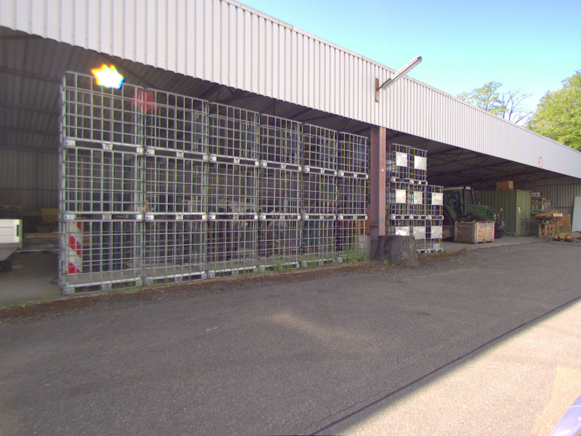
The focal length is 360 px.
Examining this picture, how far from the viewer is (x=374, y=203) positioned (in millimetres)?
10973

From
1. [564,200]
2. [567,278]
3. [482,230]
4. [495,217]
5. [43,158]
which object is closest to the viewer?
[567,278]

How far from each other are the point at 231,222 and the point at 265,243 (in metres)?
1.07

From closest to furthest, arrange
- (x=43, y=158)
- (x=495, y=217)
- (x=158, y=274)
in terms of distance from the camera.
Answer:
1. (x=158, y=274)
2. (x=43, y=158)
3. (x=495, y=217)

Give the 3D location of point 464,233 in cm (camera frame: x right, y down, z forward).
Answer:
(817, 72, 1663)

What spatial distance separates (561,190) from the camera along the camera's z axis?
28.8m

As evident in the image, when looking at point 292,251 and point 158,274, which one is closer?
point 158,274

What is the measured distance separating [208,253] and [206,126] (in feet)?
9.62

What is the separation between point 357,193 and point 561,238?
1655 centimetres

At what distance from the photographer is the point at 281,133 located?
27.2 feet

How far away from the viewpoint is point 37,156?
681 inches

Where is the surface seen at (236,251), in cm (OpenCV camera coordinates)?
(-136, 82, 925)

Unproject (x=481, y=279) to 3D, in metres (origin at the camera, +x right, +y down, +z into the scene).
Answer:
(4.15, 1.28, 7.69)

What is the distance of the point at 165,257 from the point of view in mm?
7856

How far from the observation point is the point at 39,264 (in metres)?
9.07

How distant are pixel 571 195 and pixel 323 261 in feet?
95.9

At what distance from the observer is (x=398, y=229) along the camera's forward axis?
1118 cm

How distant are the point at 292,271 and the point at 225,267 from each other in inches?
64.4

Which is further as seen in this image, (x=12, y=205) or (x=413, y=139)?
(x=413, y=139)

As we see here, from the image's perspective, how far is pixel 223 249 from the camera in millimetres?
8988

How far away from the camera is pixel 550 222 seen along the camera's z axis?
21.1 meters

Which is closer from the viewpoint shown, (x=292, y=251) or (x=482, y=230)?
(x=292, y=251)

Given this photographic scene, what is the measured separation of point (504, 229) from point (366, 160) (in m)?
14.1
